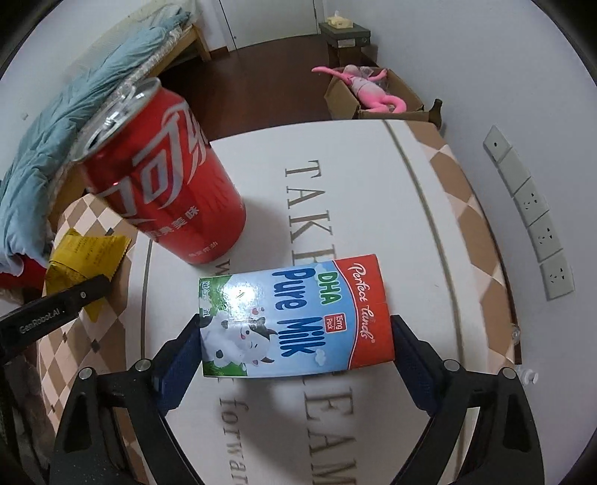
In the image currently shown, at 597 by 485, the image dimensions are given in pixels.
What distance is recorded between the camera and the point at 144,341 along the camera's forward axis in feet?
0.463

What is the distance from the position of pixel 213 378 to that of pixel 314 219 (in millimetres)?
127

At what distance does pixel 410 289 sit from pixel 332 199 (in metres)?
0.082

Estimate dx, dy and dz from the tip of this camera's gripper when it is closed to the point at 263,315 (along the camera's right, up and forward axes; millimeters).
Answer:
(-16, 8, -28)

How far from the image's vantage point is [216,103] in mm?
1012

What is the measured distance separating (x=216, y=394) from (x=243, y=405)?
19 millimetres

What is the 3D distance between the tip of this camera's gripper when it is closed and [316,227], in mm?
61

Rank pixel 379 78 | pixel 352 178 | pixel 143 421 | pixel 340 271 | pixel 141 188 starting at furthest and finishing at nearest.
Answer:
1. pixel 379 78
2. pixel 352 178
3. pixel 340 271
4. pixel 141 188
5. pixel 143 421

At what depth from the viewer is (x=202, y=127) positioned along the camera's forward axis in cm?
93.5

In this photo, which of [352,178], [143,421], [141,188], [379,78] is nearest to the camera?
[143,421]

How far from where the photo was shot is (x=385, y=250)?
142mm

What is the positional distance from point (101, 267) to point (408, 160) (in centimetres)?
28.4

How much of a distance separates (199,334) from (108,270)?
0.137 meters

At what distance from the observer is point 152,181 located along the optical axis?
78mm

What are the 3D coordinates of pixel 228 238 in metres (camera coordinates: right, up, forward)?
(-0.044, 0.010, 0.144)

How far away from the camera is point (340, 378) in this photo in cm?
11.8

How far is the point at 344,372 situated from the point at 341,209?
10.8cm

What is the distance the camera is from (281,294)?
4.11 inches

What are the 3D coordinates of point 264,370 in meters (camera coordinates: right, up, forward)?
(-0.014, -0.052, 0.093)

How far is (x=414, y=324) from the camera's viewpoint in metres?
0.122

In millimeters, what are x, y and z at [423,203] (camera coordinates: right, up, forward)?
(94, 37, 150)

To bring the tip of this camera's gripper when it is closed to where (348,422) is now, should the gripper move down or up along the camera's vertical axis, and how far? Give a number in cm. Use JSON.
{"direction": "down", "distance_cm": 6.3}

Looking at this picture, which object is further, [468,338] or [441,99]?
[441,99]

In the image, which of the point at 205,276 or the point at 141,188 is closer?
the point at 141,188

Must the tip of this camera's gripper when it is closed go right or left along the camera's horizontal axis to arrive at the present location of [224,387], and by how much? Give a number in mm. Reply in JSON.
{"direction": "left", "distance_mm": 47}

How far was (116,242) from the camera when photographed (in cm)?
16.6

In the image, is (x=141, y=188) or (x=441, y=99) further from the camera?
(x=441, y=99)
